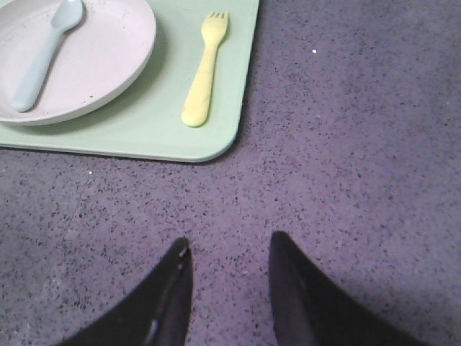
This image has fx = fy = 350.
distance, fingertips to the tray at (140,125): 22.6 centimeters
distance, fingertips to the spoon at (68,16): 37.7 centimeters
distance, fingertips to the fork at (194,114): 21.1 centimeters
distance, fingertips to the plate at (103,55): 31.6 centimeters
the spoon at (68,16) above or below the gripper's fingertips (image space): above
